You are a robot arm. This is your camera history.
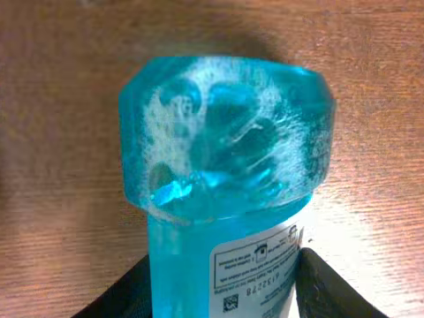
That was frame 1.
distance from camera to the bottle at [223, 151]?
0.065 m
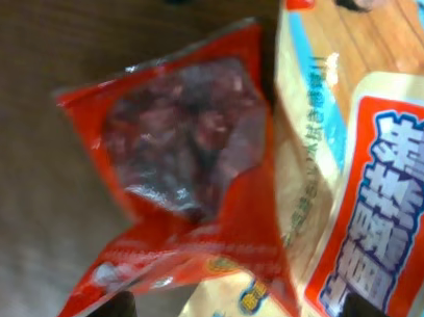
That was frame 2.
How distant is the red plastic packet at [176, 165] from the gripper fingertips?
0.078 m
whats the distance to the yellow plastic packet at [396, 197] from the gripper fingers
0.059 m
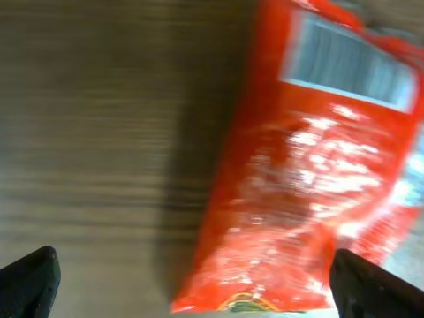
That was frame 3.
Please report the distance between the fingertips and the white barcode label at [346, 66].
0.087 m
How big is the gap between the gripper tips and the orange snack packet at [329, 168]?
0.063 m
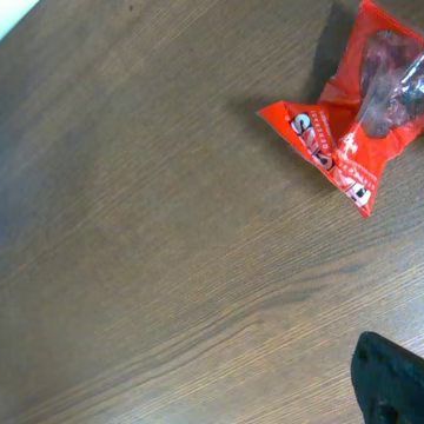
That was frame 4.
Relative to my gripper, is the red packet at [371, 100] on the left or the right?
Right
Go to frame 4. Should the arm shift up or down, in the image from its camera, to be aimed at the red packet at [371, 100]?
Up
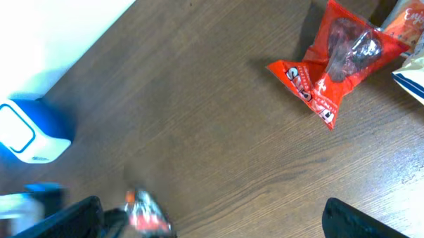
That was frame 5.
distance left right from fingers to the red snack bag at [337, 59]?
0.158 m to the right
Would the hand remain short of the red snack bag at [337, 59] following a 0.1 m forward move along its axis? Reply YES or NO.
YES
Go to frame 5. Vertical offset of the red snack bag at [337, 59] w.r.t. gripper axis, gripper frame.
0.028 m up
